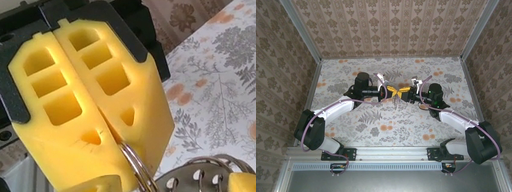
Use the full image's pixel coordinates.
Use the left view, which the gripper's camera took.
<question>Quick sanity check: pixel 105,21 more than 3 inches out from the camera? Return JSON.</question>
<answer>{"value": true}</answer>
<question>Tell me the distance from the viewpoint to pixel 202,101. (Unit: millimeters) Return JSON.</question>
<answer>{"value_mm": 517}</answer>
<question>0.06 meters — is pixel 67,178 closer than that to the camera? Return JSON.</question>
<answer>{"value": false}</answer>
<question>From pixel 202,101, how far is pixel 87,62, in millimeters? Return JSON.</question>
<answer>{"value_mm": 415}</answer>
